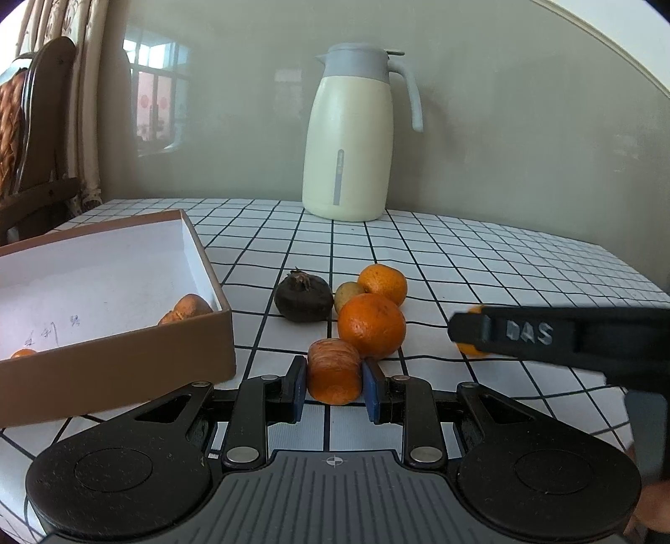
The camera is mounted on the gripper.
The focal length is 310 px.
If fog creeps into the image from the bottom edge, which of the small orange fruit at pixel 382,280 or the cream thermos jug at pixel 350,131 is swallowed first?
The small orange fruit.

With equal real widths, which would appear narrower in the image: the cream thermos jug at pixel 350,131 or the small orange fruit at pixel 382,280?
The cream thermos jug.

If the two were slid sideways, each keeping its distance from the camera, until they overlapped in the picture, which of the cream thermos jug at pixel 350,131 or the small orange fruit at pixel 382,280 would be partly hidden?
The cream thermos jug.

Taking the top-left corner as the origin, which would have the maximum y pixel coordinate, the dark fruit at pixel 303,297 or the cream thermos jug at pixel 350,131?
The dark fruit.

